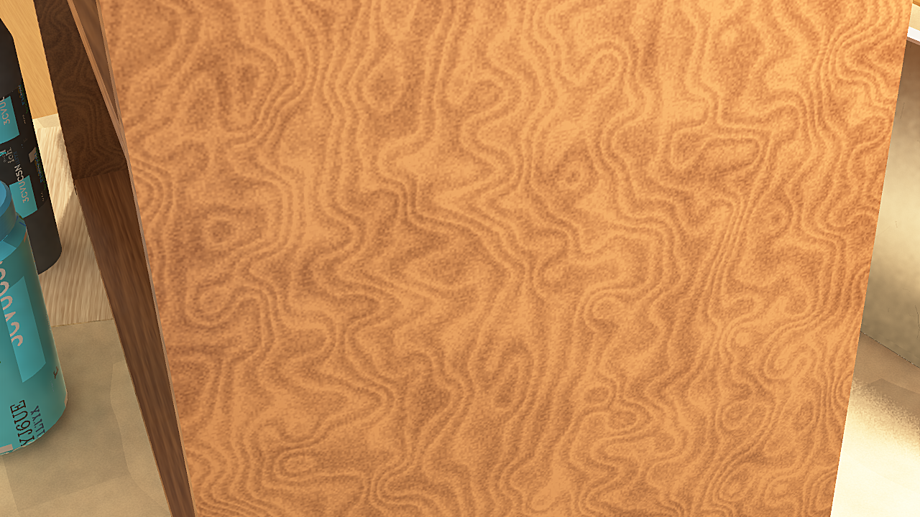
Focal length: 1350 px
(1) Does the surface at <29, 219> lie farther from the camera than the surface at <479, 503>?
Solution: yes
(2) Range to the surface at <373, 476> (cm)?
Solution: It's about 44.1 cm away.
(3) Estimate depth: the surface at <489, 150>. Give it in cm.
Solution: Somewhere near 39.2 cm.
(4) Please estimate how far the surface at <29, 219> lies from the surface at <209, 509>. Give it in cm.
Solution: Around 41.1 cm.
